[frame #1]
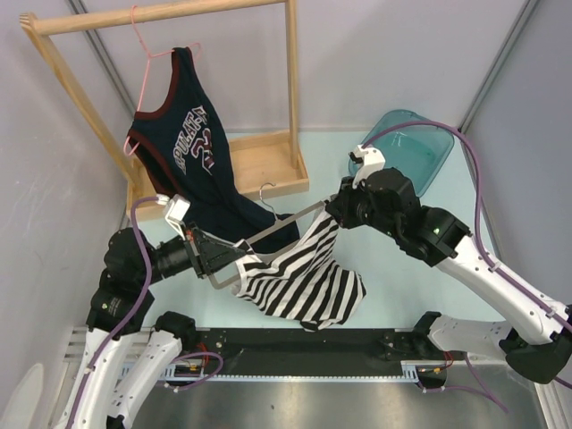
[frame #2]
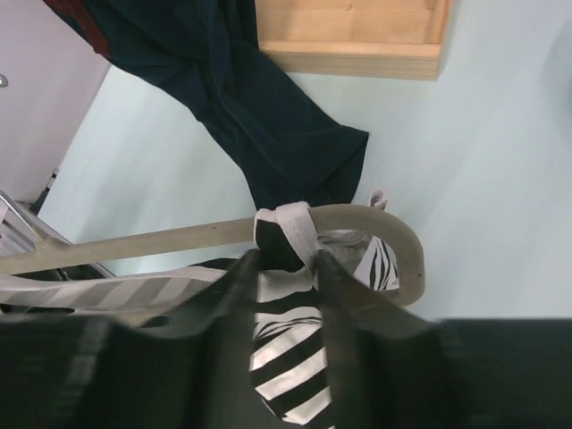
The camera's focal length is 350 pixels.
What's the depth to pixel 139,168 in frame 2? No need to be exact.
58 cm.
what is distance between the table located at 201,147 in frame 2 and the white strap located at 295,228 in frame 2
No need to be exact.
44 cm.
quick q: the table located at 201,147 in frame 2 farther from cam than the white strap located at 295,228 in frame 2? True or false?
True.
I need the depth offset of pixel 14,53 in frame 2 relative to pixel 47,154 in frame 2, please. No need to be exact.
-9 cm.
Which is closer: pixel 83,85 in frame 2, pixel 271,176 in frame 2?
Pixel 271,176 in frame 2.
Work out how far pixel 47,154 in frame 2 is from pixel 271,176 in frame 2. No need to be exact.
49 cm.
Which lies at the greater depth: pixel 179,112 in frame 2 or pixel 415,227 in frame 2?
Pixel 179,112 in frame 2.
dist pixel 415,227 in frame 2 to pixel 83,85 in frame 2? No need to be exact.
66 cm.
